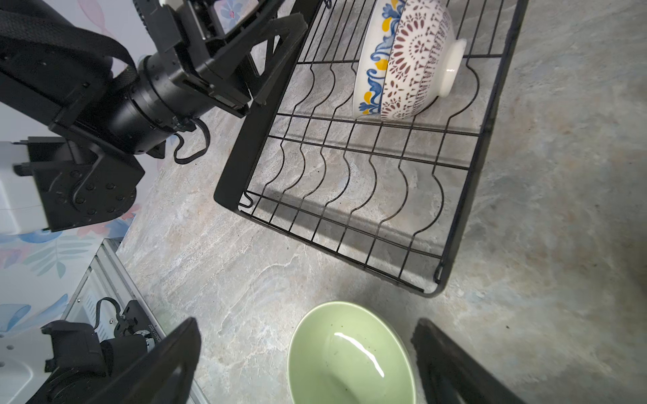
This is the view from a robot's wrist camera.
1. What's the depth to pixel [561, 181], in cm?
21.6 cm
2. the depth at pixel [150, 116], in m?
0.201 m
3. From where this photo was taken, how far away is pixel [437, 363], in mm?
83 mm
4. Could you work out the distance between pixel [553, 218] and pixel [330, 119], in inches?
10.5 in
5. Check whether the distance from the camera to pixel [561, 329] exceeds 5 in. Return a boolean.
true
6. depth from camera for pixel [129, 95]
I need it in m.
0.191 m
